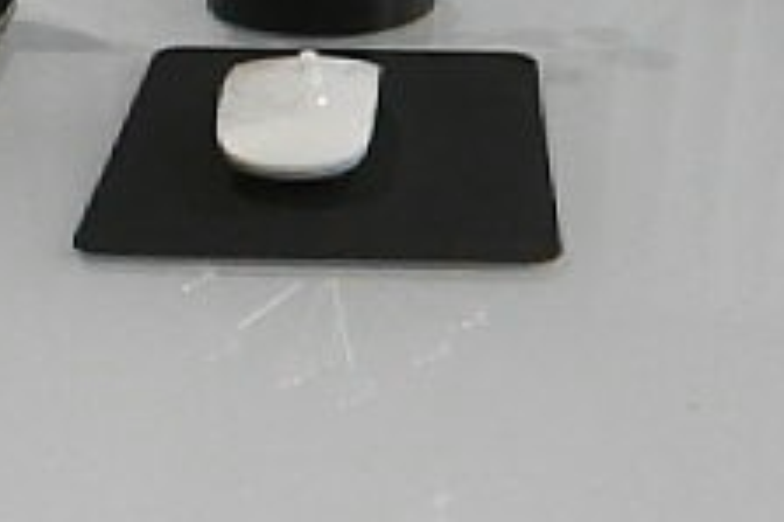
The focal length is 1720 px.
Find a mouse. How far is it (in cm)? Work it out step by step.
Pixel: (292, 110)
Edges: (218, 103), (374, 126)
Apparent span = √((374 − 218)² + (126 − 103)²) = 158 px
True span ≈ 5.8 cm
Depth = focal length × true span ÷ apparent span = 1720 × 5.8 ÷ 158 = 63.1 cm
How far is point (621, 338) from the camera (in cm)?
52.5
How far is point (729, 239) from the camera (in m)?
0.587
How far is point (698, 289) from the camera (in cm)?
55.3
